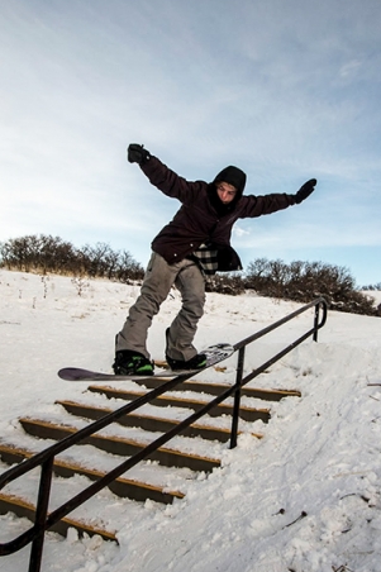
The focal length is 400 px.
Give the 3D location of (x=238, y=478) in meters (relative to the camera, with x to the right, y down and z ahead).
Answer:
(0.40, 1.54, 3.19)

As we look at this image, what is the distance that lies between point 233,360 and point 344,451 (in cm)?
232

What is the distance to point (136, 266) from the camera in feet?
59.9

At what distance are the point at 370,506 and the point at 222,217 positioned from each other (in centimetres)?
268

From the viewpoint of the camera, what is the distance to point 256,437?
3719 mm

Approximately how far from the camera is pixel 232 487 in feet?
10.1

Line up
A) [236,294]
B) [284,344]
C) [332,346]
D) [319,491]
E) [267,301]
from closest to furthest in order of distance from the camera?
[319,491], [332,346], [284,344], [267,301], [236,294]

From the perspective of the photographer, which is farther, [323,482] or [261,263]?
[261,263]

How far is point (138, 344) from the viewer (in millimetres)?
3775

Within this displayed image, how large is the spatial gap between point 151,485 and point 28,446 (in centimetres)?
181

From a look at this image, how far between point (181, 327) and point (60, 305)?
265 inches

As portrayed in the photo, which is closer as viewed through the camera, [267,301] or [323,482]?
[323,482]

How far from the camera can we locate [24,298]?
10430mm

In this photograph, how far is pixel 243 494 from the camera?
9.90ft

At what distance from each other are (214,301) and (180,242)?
787 cm

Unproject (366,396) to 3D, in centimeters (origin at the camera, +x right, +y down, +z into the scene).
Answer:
(174, 110, 381)

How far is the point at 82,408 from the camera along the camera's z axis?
4.95m

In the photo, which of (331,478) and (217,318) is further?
(217,318)

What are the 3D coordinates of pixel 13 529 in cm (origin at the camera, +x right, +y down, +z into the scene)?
(-141, 198, 343)

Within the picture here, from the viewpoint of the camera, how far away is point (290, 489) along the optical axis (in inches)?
113

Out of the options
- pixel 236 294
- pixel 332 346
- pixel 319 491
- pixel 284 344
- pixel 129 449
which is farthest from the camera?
pixel 236 294

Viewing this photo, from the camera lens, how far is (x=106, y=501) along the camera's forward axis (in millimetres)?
3400

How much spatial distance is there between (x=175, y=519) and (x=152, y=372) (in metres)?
1.15
